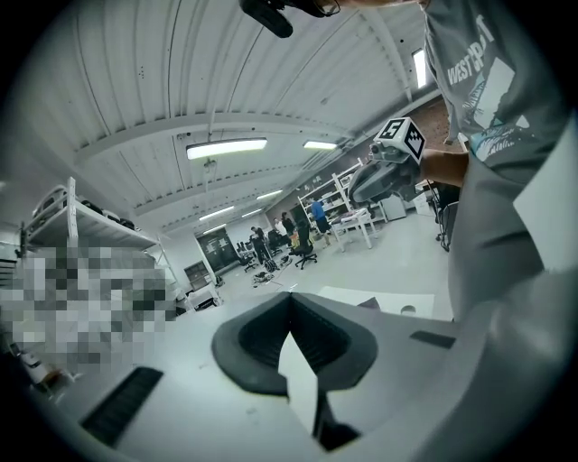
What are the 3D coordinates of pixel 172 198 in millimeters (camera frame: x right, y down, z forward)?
(-2481, -646, 2351)

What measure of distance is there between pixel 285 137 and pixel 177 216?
3.866m

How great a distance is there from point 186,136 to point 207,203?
269.4cm

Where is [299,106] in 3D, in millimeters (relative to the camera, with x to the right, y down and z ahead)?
(190, -2035, 1819)

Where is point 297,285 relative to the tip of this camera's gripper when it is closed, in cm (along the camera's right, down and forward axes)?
(18.1, 109.1, 245.8)

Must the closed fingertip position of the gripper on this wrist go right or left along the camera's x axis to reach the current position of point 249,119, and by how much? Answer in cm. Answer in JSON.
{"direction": "left", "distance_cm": 52.9}

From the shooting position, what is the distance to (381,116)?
8.386 feet

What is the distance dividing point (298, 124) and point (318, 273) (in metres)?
2.894

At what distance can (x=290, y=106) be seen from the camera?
1.753m

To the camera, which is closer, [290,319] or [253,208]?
[290,319]

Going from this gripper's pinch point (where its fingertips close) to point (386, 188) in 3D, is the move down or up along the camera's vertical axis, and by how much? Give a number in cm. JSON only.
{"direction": "up", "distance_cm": 12.6}

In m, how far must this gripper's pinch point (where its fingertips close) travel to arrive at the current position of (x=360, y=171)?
0.273

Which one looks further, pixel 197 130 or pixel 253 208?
pixel 253 208

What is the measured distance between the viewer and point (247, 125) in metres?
1.555

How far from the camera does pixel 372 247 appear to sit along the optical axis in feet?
8.300

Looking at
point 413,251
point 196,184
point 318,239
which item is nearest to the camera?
point 413,251

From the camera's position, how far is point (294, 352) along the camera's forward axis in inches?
16.74

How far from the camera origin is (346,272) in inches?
86.57

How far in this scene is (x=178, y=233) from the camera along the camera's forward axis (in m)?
4.386

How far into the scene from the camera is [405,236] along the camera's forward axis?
2182 mm

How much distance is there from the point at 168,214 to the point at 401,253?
5.458 meters

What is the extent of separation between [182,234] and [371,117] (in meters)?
7.254

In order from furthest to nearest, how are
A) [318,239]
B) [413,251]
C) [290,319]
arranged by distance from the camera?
[318,239] > [413,251] > [290,319]

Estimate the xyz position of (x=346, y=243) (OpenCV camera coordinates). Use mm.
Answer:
(1571, 407, 3478)

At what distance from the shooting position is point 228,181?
3.167m

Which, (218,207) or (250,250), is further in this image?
(250,250)

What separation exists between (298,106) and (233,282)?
17.261 ft
